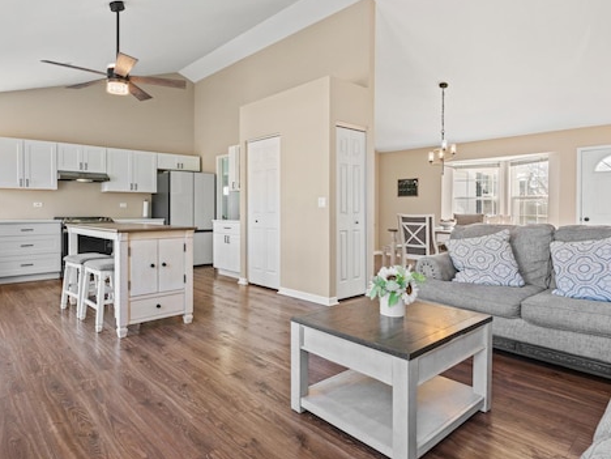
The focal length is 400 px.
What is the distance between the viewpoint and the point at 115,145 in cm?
688

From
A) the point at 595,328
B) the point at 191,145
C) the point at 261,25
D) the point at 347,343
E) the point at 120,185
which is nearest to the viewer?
the point at 347,343

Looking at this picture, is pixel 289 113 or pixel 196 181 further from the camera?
pixel 196 181

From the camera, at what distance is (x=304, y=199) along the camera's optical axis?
4.77 metres

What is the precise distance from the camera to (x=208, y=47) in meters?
6.22

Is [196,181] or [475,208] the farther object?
[475,208]

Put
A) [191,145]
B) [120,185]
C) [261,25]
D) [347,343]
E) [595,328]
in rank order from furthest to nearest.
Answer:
1. [191,145]
2. [120,185]
3. [261,25]
4. [595,328]
5. [347,343]

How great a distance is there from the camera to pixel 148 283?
340cm

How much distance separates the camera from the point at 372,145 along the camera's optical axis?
495 cm

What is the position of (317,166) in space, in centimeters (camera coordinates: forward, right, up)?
(457, 13, 72)

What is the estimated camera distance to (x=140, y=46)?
17.5 ft

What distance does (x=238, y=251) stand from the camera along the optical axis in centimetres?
603

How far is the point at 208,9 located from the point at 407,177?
20.2ft

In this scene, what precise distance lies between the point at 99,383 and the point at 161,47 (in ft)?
16.2

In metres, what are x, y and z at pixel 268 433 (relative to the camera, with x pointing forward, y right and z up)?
(1.92, -0.18, -0.97)

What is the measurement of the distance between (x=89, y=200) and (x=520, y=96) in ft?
23.0

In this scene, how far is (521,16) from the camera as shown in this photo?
14.4 feet

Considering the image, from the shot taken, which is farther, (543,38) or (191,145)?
(191,145)

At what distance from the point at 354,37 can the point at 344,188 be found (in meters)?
1.88

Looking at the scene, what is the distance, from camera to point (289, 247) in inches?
196

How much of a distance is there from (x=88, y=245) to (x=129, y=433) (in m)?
4.42

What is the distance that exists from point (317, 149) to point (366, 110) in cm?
82

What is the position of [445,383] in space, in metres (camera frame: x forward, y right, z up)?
(2.34, 0.79, -0.87)
